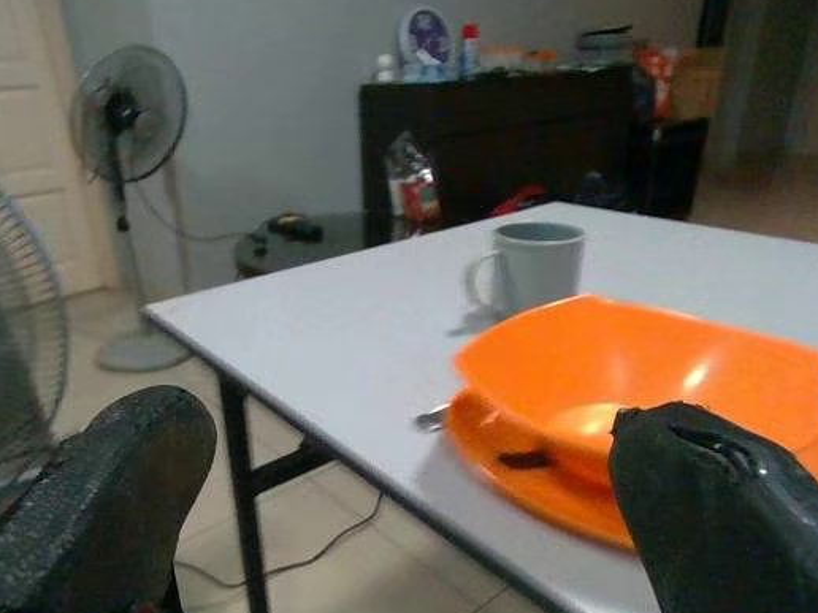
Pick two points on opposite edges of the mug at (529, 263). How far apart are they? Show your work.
Real size ≈ 11.4 cm
Endpoints: (465, 284), (582, 246)
Apparent size = sqrt((582 - 465)^2 + (284 - 246)^2) = 123 px
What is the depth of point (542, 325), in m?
0.43
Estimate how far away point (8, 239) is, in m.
0.61
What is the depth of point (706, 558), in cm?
7.4
